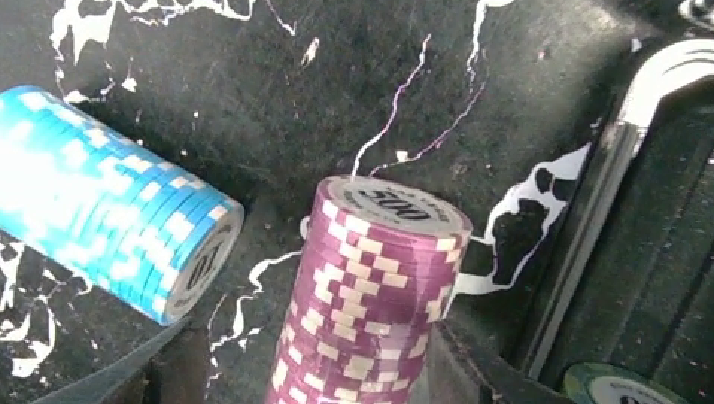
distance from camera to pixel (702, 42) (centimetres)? roughly 12.5cm
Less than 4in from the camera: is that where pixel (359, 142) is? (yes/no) no
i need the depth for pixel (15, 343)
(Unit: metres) roughly 0.230m
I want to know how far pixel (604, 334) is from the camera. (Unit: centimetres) roughly 16.8cm
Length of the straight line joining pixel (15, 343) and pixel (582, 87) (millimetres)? roughly 208mm
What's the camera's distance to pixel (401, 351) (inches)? roughly 5.9in
